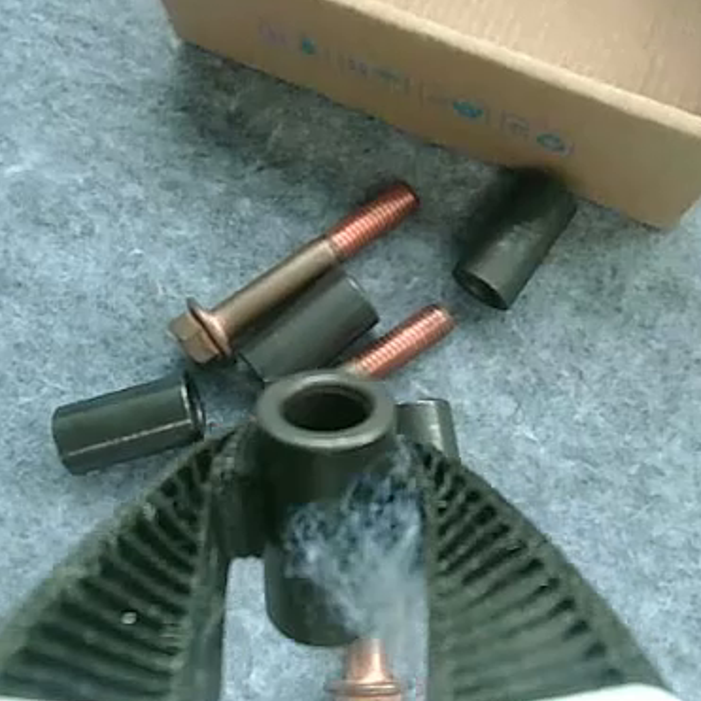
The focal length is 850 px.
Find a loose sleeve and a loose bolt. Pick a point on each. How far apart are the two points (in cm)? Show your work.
Loose sleeve: pixel (131, 422), depth ~ 20.8 cm
Loose bolt: pixel (290, 278), depth ~ 22.3 cm
Offset in the image plane ~ 5.1 cm
Depth offset = 22.3 - 20.8 = 1.5 cm
Total distance = sqrt(offset in the image plane**2 + depth offset**2) = sqrt(5.1**2 + 1.5**2) = 5.3 cm
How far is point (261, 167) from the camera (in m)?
0.242
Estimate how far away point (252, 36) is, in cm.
22.7
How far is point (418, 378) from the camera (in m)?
0.225
